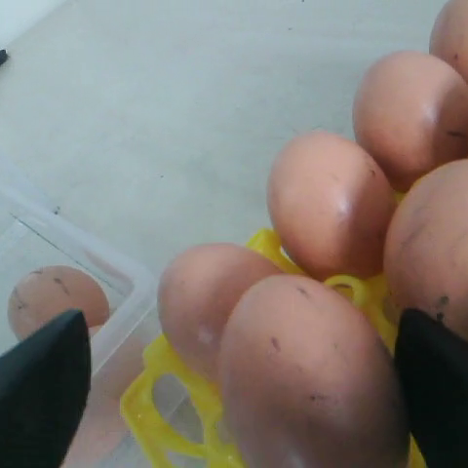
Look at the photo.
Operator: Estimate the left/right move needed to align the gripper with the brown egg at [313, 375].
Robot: Right: 1.3 centimeters.
